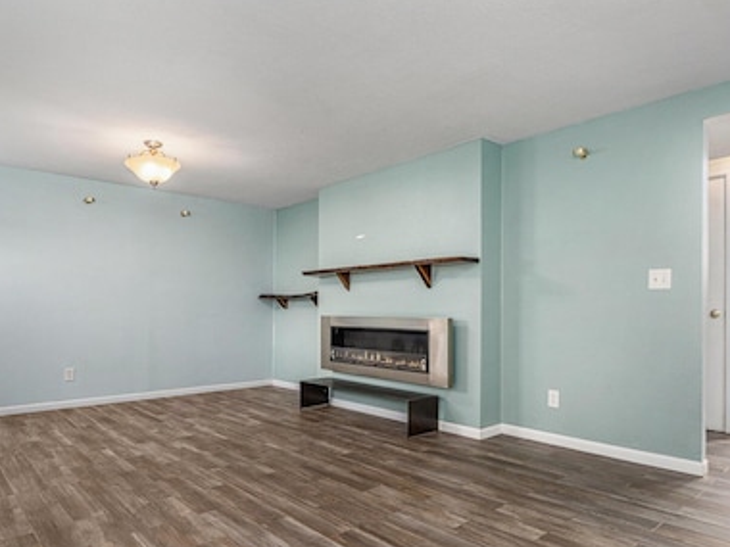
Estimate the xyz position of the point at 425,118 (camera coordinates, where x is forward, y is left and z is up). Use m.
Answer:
(3.60, -0.44, 1.13)

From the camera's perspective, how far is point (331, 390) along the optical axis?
4.97m

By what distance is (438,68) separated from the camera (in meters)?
2.87

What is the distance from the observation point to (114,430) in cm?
403

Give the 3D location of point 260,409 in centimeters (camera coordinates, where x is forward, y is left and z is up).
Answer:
(490, 109, -143)

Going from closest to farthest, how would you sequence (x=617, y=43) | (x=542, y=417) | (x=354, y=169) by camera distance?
(x=617, y=43)
(x=542, y=417)
(x=354, y=169)

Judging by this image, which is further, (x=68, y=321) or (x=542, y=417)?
(x=68, y=321)

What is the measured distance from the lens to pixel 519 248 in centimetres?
401

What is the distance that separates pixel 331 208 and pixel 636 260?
3168 mm

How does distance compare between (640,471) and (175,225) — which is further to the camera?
(175,225)

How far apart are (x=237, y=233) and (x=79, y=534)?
463 centimetres

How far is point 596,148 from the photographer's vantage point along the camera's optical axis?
3.61m

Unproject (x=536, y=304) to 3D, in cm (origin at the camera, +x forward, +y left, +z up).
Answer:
(386, -139, -26)

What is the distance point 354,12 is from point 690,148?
2.35m

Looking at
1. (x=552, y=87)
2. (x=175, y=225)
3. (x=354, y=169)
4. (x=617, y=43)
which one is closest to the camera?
(x=617, y=43)

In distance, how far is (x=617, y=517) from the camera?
233 cm

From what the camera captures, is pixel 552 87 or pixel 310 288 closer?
pixel 552 87

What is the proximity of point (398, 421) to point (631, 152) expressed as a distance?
2.90 meters

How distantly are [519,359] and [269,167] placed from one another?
299 centimetres

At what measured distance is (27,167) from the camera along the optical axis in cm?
490

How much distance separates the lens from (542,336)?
3807mm

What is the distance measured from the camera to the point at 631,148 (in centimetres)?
344

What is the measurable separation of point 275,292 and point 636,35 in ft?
17.0
